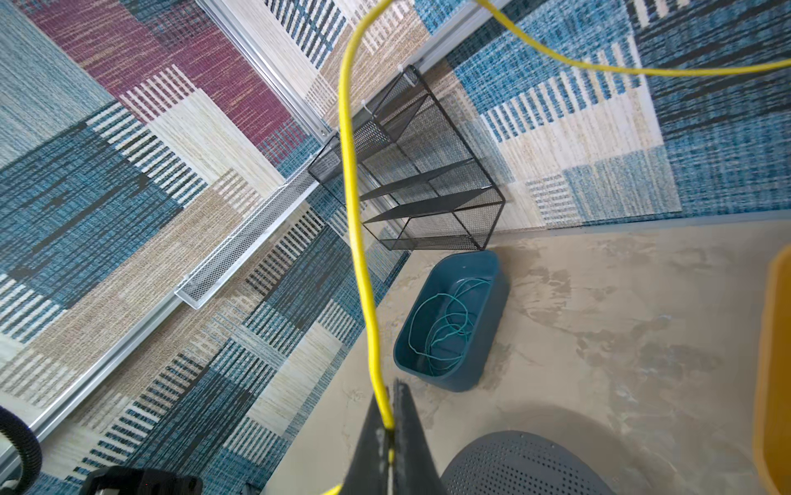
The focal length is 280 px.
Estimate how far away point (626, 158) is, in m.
0.411
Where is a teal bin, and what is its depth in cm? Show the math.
Position in the image: (443, 342)
Endpoints: (415, 302), (496, 329)
Size in the image = sqrt((496 - 415)^2 + (329 - 302)^2) = 85 px
Physical size ≈ 16.6 cm
Distance = focal length * physical size / size in the image = 280 * 16.6 / 85 = 54.7 cm
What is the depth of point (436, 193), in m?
0.698
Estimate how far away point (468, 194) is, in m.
0.564
